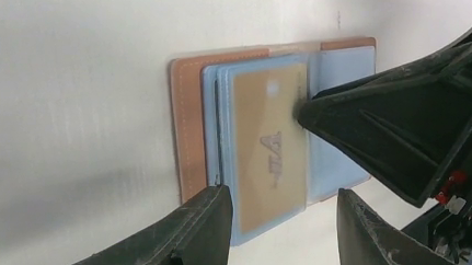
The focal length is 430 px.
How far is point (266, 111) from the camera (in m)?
0.231
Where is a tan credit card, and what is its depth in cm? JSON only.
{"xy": [272, 141], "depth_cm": 23.9}
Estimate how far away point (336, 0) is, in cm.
26.3
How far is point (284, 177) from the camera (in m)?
0.252
